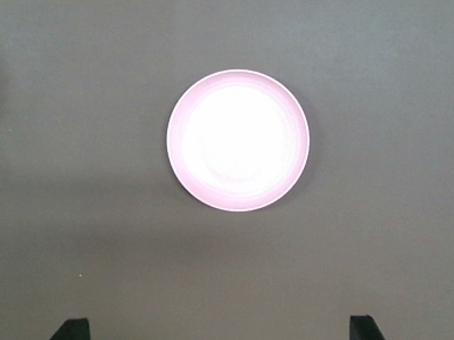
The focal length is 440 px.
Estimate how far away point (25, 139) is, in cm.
63.1
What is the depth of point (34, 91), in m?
0.621
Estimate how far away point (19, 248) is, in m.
0.656
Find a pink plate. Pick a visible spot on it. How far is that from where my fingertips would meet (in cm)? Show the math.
Where the fingertips would meet: pixel (220, 324), depth ≈ 16.4 cm
Pink plate: pixel (238, 137), depth ≈ 61.9 cm
Forward = object depth − fingertip depth = 61.9 − 16.4 = 45.5 cm
Right of the fingertips ≈ -0.5 cm
Down from the fingertips ≈ -9.8 cm
Straight-line distance = √(forward² + right² + down²) = √(45.5² + (-0.5)² + (-9.8)²) = 46.5 cm
